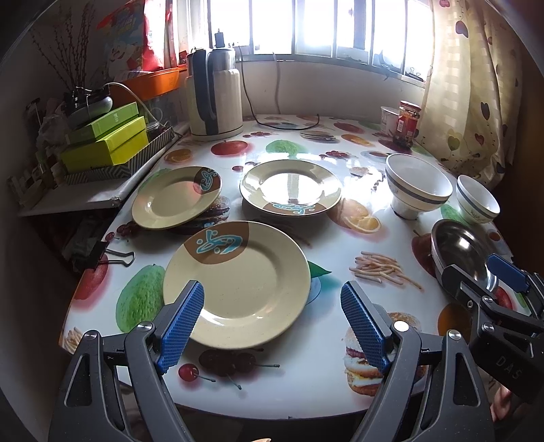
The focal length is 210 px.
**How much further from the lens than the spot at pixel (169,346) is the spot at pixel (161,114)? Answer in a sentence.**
The offset in depth of the spot at pixel (161,114) relative to the spot at pixel (169,346) is 18.1 inches.

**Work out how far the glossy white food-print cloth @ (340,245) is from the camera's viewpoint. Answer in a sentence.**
Relative to the camera, the glossy white food-print cloth @ (340,245) sits at a depth of 9.4 inches.

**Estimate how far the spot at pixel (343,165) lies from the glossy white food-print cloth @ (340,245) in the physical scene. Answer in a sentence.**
The distance of the glossy white food-print cloth @ (340,245) from the spot at pixel (343,165) is about 8.1 inches.

